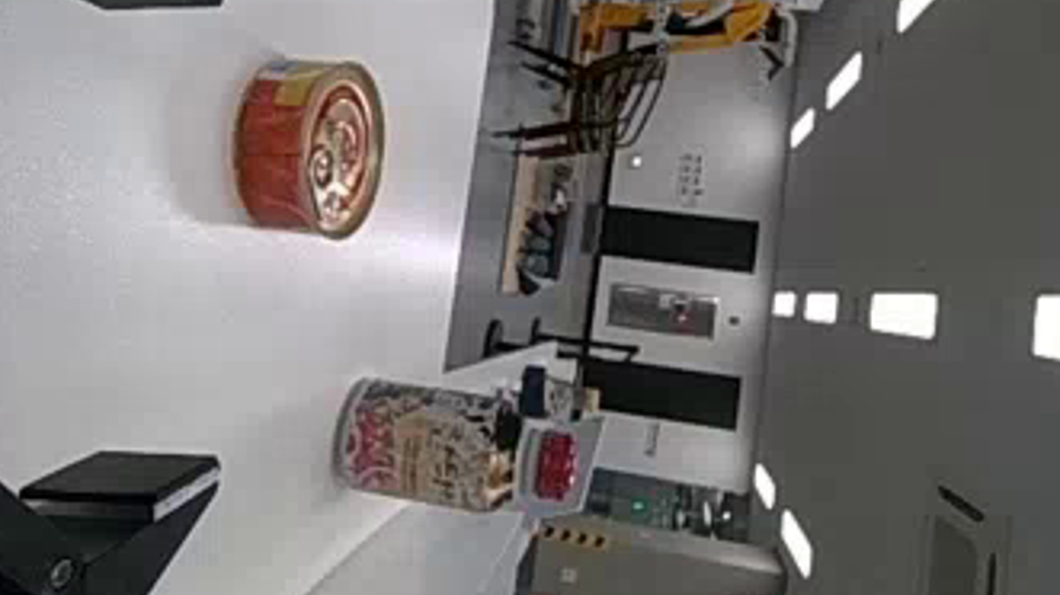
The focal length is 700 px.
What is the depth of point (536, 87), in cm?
485.4
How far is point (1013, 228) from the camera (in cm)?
357.6
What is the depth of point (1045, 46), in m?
3.506
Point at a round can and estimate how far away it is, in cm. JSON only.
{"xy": [312, 119], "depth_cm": 27.0}
